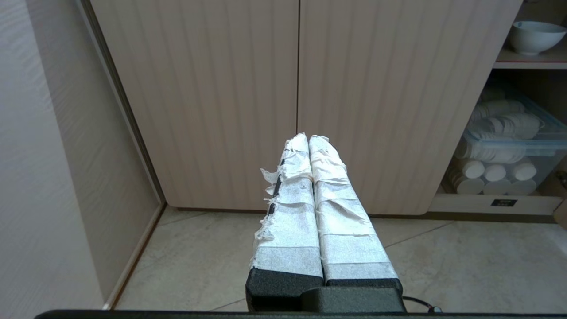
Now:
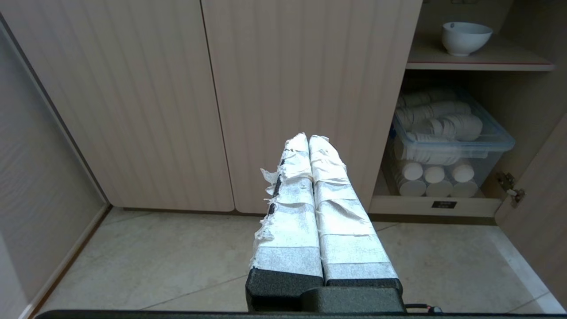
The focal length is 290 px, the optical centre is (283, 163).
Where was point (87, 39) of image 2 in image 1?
[177, 38]
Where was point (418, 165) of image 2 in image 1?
[480, 164]
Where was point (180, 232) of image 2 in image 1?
[239, 232]
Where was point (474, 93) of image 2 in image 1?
[525, 92]
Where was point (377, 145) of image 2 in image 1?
[449, 144]
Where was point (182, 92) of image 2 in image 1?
[264, 92]
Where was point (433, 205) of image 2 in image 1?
[493, 203]
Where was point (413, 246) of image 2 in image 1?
[473, 244]
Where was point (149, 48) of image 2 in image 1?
[239, 47]
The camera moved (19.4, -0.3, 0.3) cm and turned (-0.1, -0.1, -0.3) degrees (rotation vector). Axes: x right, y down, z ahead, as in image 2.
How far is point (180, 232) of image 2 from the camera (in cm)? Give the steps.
Match in image 1: (239, 232)
Lens distortion: small
Corrected for the turn = (239, 232) rotated by (0.1, 0.1, 0.3) degrees = (239, 231)
Shift in x = 239 - 180 = 59 px
Pixels from centre = 239 - 283 = -44 px
Depth = (focal length * move right - pixels from centre * move ahead) / shift = (290 * 19.4 - (-44) * 0.3) / 59 = (5626 - (-13.2)) / 59 = 5639.2 / 59 = 95.6 cm
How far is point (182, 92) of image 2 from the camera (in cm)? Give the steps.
Match in image 1: (264, 92)
Lens distortion: small
Corrected for the turn = (264, 92) rotated by (0.1, 0.1, 0.3) degrees = (265, 91)
Shift in x = 265 - 182 = 83 px
Pixels from centre = 265 - 283 = -18 px
Depth = (focal length * move right - pixels from centre * move ahead) / shift = (290 * 19.4 - (-18) * 0.3) / 83 = (5626 - (-5.4)) / 83 = 5631.4 / 83 = 67.8 cm
